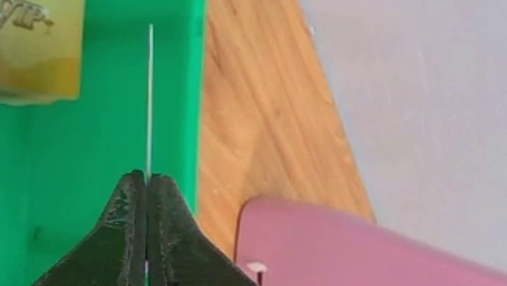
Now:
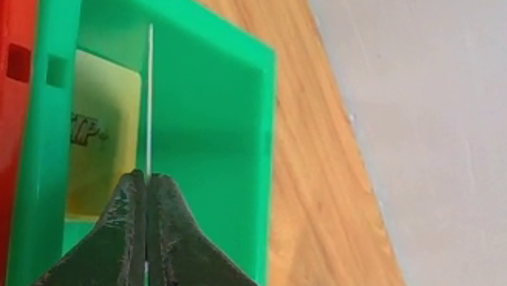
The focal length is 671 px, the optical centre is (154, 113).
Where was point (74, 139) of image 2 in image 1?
[19, 22]
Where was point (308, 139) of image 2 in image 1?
[266, 48]
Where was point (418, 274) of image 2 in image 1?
[378, 182]
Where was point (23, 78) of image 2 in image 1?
out of view
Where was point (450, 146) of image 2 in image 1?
[405, 55]
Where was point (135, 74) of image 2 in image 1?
out of view
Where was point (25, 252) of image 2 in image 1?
out of view
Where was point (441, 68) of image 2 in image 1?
out of view
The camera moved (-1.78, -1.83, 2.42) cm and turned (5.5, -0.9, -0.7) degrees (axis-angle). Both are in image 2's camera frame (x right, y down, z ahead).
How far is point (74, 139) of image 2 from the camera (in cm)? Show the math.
Same point in image 1: (19, 22)
Lens distortion: small
With the camera's turn undone = (19, 22) rotated by (-5.5, 0.9, 0.7) degrees = (32, 86)
Disparity in y = 86 - 139 = -53 px
Pixels from centre = 86 - 113 = -27 px
Depth = (focal length * move down - pixels from centre * move ahead) / disparity = (671 * (-1.83) - (-27) * 2.42) / (-53) = (-1227.93 - (-65.34)) / (-53) = -1162.59 / (-53) = 21.9 cm
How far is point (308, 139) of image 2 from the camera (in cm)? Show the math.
Same point in image 1: (266, 48)
Lens distortion: small
With the camera's turn undone = (266, 48) rotated by (-5.5, 0.9, 0.7) degrees = (277, 114)
Disparity in x = 277 - 308 = -31 px
Pixels from centre = 277 - 154 = 123 px
Depth = (focal length * move right - pixels from centre * move ahead) / disparity = (671 * (-1.78) - 123 * 2.42) / (-31) = (-1194.38 - 297.66) / (-31) = -1492.04 / (-31) = 48.1 cm
